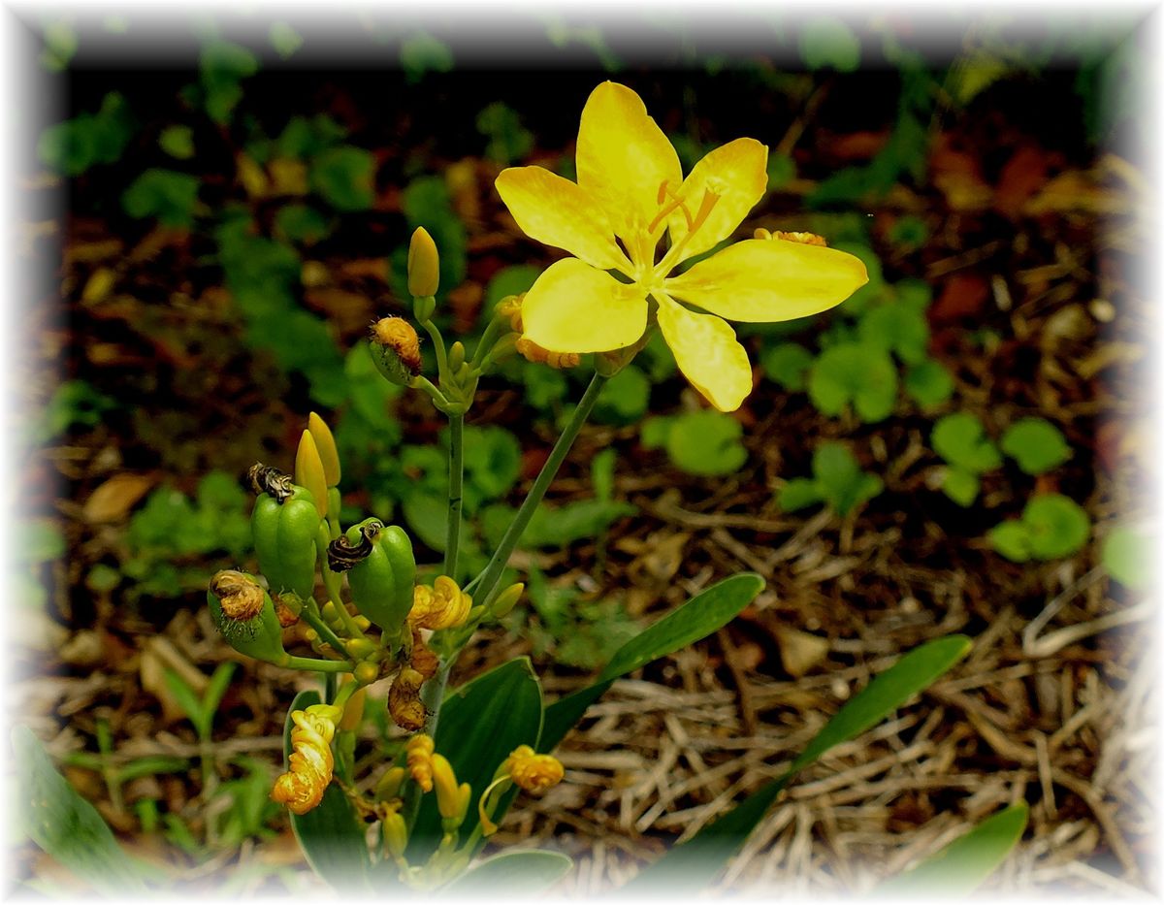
* **distance camera to the yellow flower at (639, 221):** 268 millimeters
* **distance camera to the yellow petal at (770, 280):** 259 millimeters
* **distance camera to the green seed pod at (286, 541):** 241 millimeters
* **distance camera to the green stem at (536, 491):** 261 millimeters
* **distance camera to the blade-like leaf at (837, 730):** 314 millimeters
* **distance camera to the surface at (209, 683):** 410 millimeters
* **distance from camera to the surface at (733, 732):** 407 millimeters
* **the green seed pod at (286, 541) / the yellow petal at (770, 280) distance:** 81 millimeters
